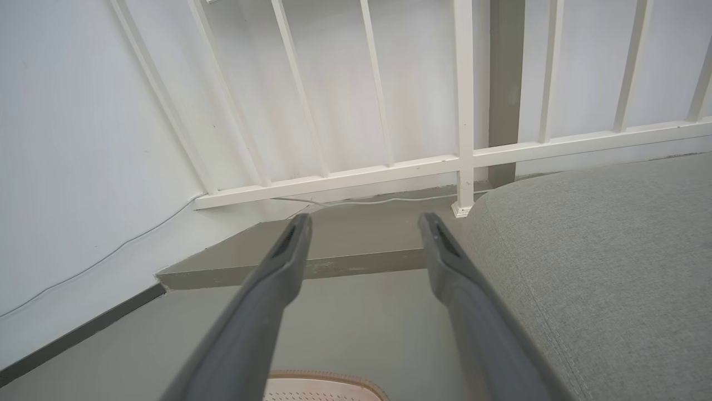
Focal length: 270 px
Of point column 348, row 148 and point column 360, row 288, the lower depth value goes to point column 360, row 288.
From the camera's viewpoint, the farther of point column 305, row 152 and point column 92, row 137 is point column 305, row 152.
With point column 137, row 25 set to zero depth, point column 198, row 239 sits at 10in.
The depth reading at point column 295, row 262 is 3in.
